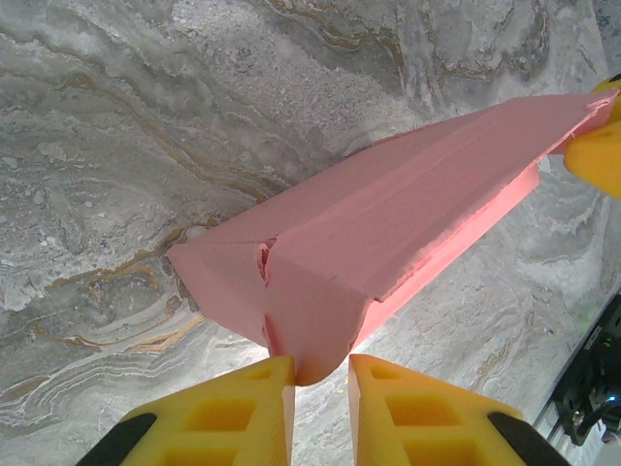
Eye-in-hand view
Input: Is the point at (226,255) less than 0.08 metres away from where the picture was taken?
Output: nope
Input: How much is the distance from the point at (459,22) to the point at (274,232) in m?
Output: 0.303 metres
Input: If I'm looking through this camera, how far away is the point at (220,407) in m?
Output: 0.071 metres
Input: What's the z-distance of the point at (459,22) from the camera in m?
Output: 0.325 metres
Input: From the camera's point of view, is the point at (597,70) or the point at (580,394) farther away?
Output: the point at (597,70)
Input: What is the direct line distance between the point at (597,70) and the point at (580,394) in m?
Output: 0.394 metres
Input: How far is the point at (92,144) from where the picture was taken in m?
Output: 0.171 metres
Input: From the point at (226,255), how far is the point at (92,144) in m?
Output: 0.093 metres
